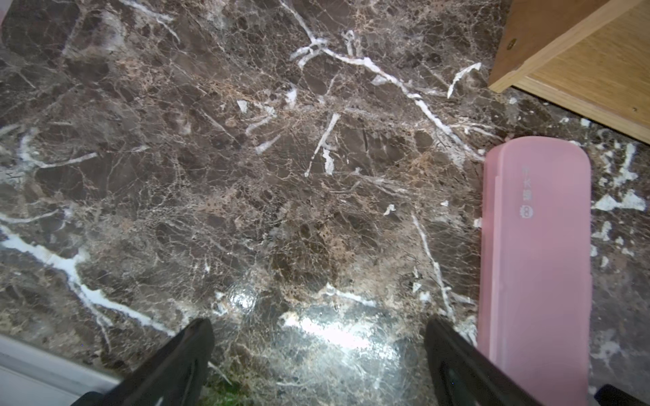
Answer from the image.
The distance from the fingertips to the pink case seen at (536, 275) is 7 inches.
